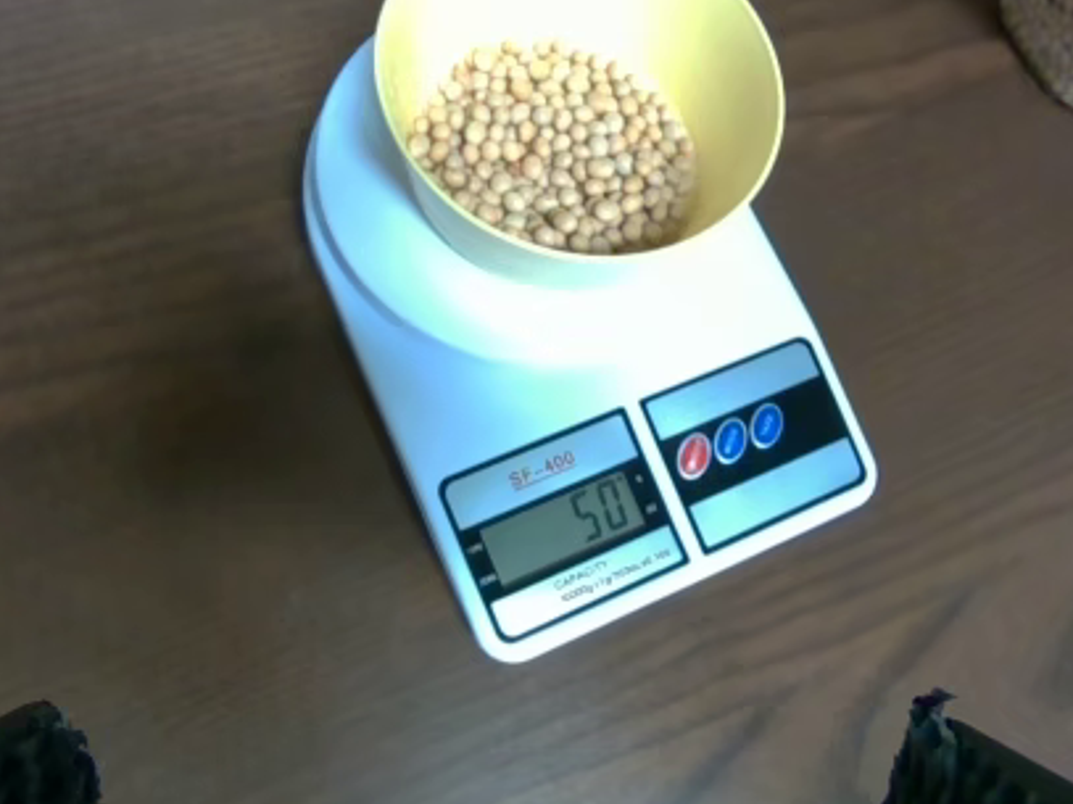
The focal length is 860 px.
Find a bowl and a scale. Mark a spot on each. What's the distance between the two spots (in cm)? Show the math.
Bowl: pixel (686, 38), depth ≈ 27.3 cm
Scale: pixel (623, 425), depth ≈ 28.0 cm
Offset in the image plane ≈ 12.6 cm
Depth offset = 28.0 − 27.3 = 0.7 cm
Distance = √(offset in the image plane² + depth offset²) = √(12.6² + 0.7²) = 12.6 cm
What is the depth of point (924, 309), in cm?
33.3
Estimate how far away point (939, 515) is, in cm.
31.1
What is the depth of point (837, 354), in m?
0.322
